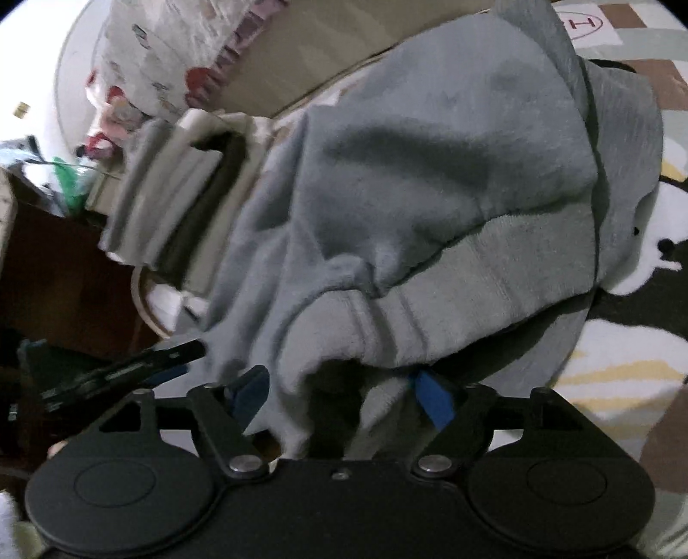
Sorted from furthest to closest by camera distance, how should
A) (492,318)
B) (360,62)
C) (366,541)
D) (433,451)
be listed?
(360,62) → (492,318) → (433,451) → (366,541)

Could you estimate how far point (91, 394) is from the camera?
0.677ft

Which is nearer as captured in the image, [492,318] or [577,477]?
[577,477]

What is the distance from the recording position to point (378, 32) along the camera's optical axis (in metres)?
0.363

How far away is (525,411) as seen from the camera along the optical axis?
0.259 ft

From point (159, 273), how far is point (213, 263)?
99 mm

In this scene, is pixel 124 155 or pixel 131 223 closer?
pixel 131 223

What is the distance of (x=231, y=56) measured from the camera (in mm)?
469

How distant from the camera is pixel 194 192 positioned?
50.2 cm

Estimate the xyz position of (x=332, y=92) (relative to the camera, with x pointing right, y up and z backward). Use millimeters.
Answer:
(-9, 358, -452)

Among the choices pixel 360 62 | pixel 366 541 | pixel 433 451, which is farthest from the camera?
pixel 360 62

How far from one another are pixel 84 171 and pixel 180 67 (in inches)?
21.25

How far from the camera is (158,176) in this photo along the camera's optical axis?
17.99 inches

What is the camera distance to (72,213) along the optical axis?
76.7 cm

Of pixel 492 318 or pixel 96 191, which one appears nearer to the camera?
pixel 492 318

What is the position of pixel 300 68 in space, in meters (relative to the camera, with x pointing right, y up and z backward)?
(-0.069, 0.450, -0.484)

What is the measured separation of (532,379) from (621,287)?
0.068 metres

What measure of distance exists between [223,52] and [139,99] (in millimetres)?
410

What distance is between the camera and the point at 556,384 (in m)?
0.135

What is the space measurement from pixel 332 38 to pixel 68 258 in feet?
2.572

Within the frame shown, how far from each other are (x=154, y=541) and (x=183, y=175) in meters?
0.578

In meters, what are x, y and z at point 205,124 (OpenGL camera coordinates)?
(-0.235, 0.332, -0.480)

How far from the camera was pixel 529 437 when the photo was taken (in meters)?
0.064
